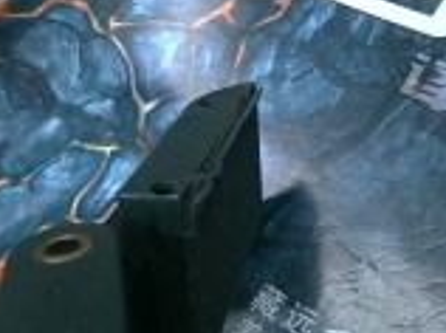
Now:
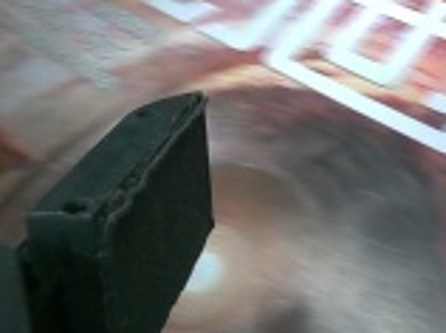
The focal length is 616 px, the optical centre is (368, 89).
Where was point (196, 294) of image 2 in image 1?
hidden
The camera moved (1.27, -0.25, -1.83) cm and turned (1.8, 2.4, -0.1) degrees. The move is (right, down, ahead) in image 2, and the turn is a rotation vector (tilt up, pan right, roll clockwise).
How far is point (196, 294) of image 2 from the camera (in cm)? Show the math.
In image 1: hidden, so can't triangulate
Estimated depth ≈ 11.9 cm
